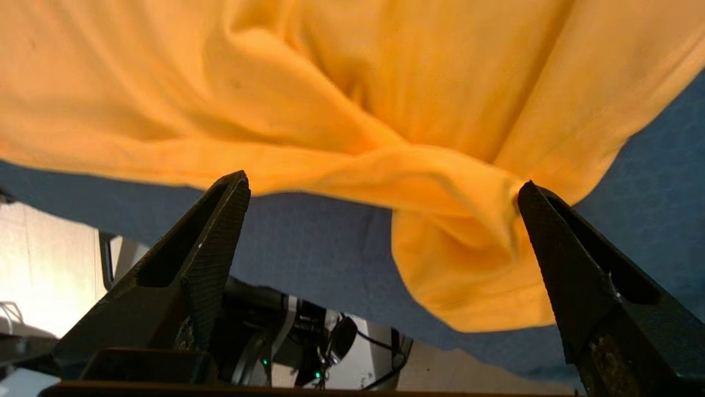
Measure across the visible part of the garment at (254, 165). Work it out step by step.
Actual span ~ 27.2 cm
Opposite edges: (26, 165), (608, 165)
Span in the image = 608 - 26 = 582 px
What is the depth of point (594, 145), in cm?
12.8
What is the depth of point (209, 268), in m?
0.087
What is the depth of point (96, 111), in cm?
16.0
